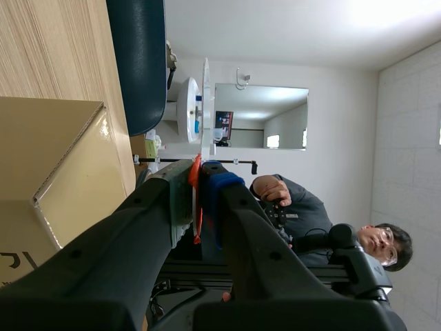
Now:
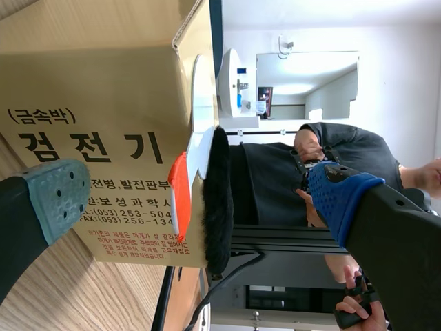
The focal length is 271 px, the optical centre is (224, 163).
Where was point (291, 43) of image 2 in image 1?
[248, 76]
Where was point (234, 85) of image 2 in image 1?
[192, 112]
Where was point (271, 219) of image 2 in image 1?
[214, 254]
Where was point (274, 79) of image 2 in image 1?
[233, 106]
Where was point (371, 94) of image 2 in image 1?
[319, 128]
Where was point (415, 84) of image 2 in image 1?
[356, 121]
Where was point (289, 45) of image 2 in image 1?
[246, 77]
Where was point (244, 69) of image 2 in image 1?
[202, 98]
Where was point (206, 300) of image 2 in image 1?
out of view
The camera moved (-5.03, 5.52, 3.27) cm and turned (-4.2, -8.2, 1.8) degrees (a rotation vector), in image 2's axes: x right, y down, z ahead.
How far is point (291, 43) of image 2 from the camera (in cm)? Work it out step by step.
Match in image 1: (248, 76)
Lens distortion: small
Corrected for the turn = (248, 76) rotated by (4.2, 8.2, -1.8) degrees = (286, 50)
Disparity in y = 50 - 43 = 7 px, too small to triangulate
Depth by eye ≈ 245.1 cm
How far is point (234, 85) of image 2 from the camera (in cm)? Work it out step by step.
Match in image 1: (192, 112)
Lens distortion: small
Corrected for the turn = (192, 112) rotated by (4.2, 8.2, -1.8) degrees = (229, 92)
Disparity in y = 92 - 85 = 7 px, too small to triangulate
Depth by eye ≈ 241.7 cm
